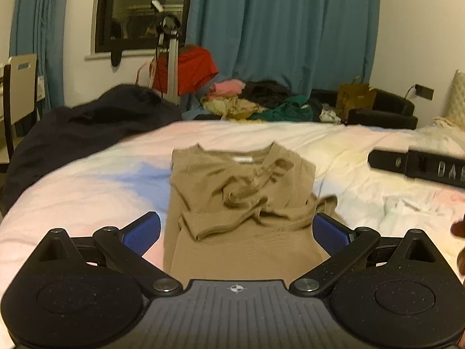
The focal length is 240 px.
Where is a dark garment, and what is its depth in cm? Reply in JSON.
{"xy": [268, 94], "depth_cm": 151.1}
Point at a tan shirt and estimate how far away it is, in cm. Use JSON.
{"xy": [241, 212], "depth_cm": 35.6}
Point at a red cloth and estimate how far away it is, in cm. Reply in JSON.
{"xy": [196, 66], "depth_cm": 128.4}
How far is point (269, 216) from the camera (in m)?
0.359
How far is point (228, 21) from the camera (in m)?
1.469
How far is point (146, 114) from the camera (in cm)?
60.5
